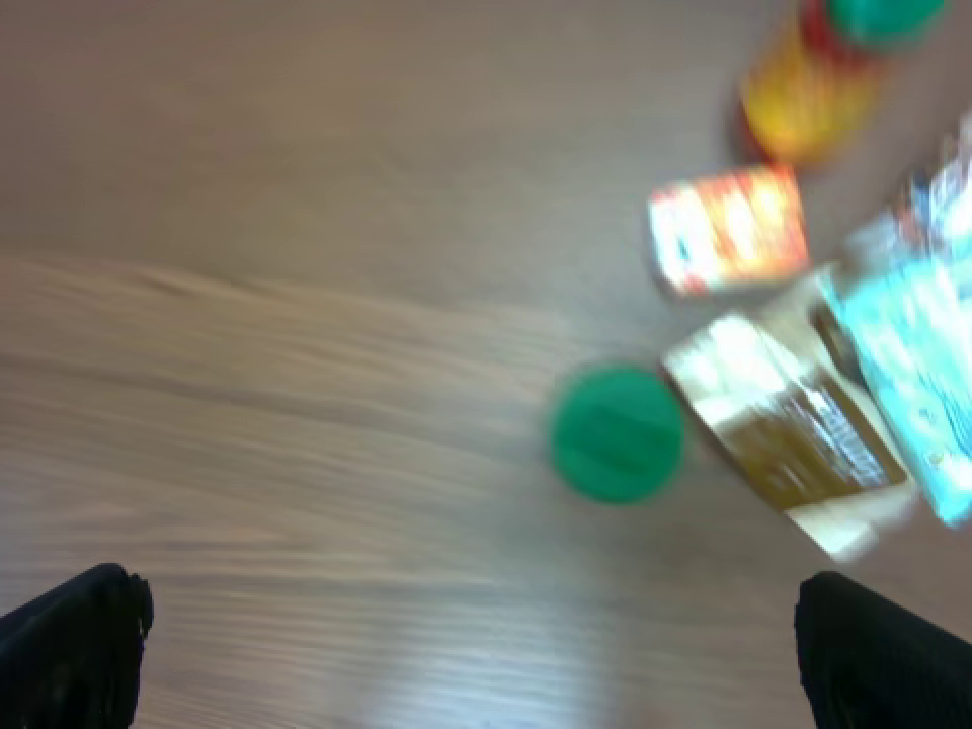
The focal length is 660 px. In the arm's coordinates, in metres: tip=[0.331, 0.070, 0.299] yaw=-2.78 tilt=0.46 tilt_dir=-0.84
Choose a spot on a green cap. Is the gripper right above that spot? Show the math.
Green cap: pixel (618, 422)
Spot straight below the gripper: (568, 432)
Gap right in the picture: about 0.025 m
Gap up in the picture: about 0.006 m
Picture right, in the arm's axes = (cos(yaw), sin(yaw)) = (cos(-2.78), sin(-2.78)) = (-0.935, -0.354)
Picture up, in the arm's axes = (-sin(yaw), cos(yaw)) = (0.354, -0.935)
Move = gap right * picture right + gap up * picture up = 0.025 * (-0.935, -0.354) + 0.006 * (0.354, -0.935) = (-0.021, -0.014) m
New position = tip + move = (0.331, 0.070) + (-0.021, -0.014) = (0.310, 0.056) m
Distance to move = sqrt((-0.021)^2 + (-0.014)^2) = 0.025 m
Lined up (within 0.02 m)? 0.025 >= 0.02, so no
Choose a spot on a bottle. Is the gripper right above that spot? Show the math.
Bottle: pixel (811, 88)
Spot straight below the gripper: (568, 432)
Gap right in the picture: about 0.111 m
Gap up in the picture: about 0.163 m
Picture right, in the arm's axes = (cos(yaw), sin(yaw)) = (cos(-2.78), sin(-2.78)) = (-0.935, -0.354)
Picture up, in the arm's axes = (-sin(yaw), cos(yaw)) = (0.354, -0.935)
Move = gap right * picture right + gap up * picture up = 0.111 * (-0.935, -0.354) + 0.163 * (0.354, -0.935) = (-0.046, -0.192) m
New position = tip + move = (0.331, 0.070) + (-0.046, -0.192) = (0.285, -0.122) m
Distance to move = sqrt((-0.046)^2 + (-0.192)^2) = 0.197 m
Lined up (within 0.02 m)? 0.197 >= 0.02, so no
